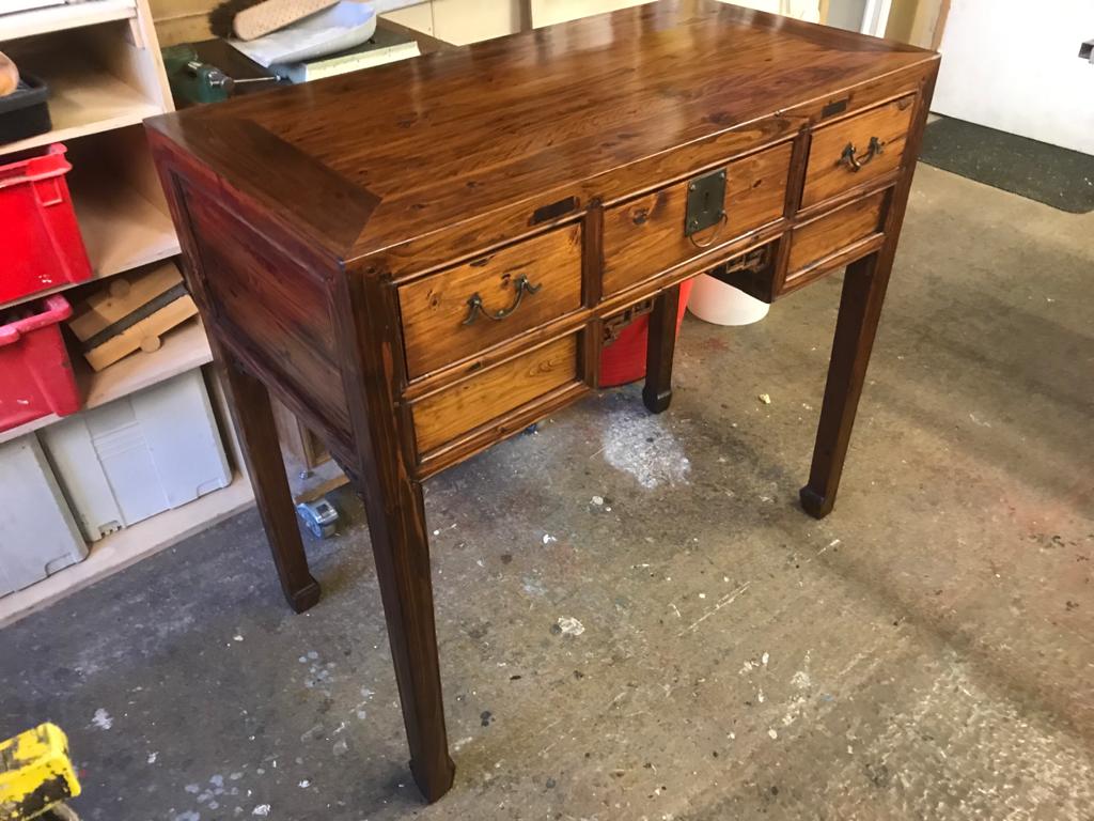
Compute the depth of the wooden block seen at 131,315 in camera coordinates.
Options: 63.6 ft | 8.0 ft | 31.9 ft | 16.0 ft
8.0 ft
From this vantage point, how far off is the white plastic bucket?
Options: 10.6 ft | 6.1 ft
10.6 ft
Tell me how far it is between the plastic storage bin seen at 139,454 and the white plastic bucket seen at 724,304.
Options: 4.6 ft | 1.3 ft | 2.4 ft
4.6 ft
